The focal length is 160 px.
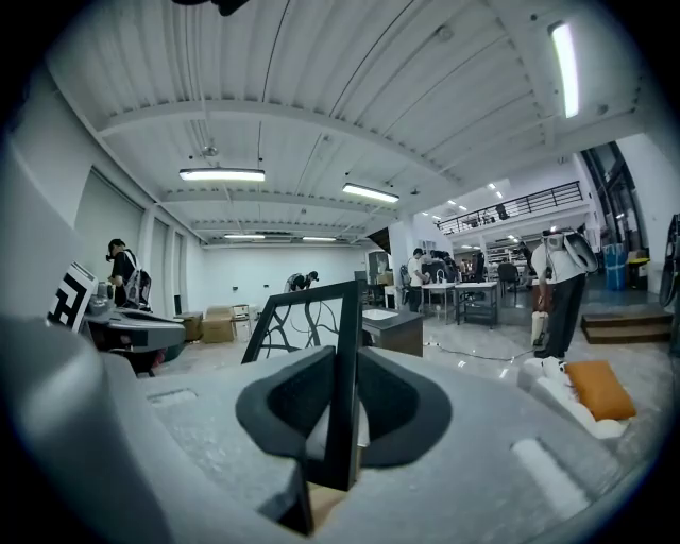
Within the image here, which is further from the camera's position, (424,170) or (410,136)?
(424,170)

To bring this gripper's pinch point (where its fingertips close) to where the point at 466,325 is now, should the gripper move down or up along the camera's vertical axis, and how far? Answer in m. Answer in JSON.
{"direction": "down", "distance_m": 1.077}

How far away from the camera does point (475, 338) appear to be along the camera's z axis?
2.005 m

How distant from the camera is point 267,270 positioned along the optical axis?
4.830 metres

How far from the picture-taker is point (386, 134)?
1709 millimetres

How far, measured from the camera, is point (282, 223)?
438.5cm

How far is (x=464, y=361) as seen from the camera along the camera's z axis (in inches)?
59.33

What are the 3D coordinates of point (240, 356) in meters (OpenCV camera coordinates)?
(-1.671, 1.420, 2.090)

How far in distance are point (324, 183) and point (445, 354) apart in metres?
3.364

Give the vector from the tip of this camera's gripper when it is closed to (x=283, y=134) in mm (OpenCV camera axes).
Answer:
(-760, -1664, 1451)

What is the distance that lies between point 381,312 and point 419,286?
7.662ft

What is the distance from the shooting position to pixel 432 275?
3.675 meters

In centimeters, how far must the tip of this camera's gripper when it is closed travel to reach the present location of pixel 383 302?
478.6

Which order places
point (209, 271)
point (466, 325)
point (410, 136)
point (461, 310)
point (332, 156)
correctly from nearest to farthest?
1. point (410, 136)
2. point (332, 156)
3. point (466, 325)
4. point (461, 310)
5. point (209, 271)

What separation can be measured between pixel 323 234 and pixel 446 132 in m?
4.098

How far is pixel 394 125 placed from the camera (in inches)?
61.58

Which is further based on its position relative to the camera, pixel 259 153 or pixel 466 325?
pixel 466 325

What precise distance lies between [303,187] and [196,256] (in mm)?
3960

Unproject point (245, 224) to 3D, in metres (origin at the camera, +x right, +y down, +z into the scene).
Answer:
(-2.757, -1.160, 3.940)

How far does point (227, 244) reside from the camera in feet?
14.208

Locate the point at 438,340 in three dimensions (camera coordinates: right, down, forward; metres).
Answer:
(1.470, 1.179, 2.243)

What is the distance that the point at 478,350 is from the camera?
1.663 m

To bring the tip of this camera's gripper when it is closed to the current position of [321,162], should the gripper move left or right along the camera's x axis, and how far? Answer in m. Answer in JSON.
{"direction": "left", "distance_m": 0.372}

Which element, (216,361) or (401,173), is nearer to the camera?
(216,361)

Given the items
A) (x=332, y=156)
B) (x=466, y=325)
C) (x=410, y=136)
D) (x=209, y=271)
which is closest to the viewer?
(x=410, y=136)

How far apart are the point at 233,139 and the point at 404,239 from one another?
13.940ft

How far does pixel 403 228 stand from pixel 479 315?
9.497ft
